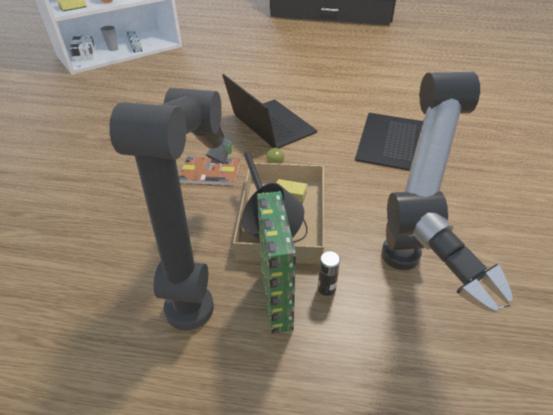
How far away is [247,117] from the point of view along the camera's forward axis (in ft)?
5.688

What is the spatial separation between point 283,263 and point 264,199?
179 mm

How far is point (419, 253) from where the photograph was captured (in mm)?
1229

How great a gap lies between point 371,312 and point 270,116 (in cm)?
101.5

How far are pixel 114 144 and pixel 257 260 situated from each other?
2.000 feet

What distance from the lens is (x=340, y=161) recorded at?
5.303 ft

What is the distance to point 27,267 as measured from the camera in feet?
4.147

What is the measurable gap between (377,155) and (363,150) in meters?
0.060

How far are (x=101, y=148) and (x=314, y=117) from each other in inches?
34.70

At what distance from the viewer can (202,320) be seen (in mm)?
1096

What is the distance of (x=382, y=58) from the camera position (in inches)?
89.84

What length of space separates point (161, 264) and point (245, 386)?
13.81 inches

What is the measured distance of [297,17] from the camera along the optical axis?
2.667 m

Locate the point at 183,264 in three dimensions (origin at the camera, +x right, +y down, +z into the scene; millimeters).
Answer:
(-211, 129, 978)

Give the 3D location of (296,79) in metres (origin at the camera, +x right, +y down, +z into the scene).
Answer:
(0.102, -0.634, 2.102)

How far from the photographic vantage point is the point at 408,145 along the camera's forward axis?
166.5cm

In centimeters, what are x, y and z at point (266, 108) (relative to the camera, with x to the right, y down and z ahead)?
(-3.5, -35.5, 152.2)

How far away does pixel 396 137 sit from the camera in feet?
5.615
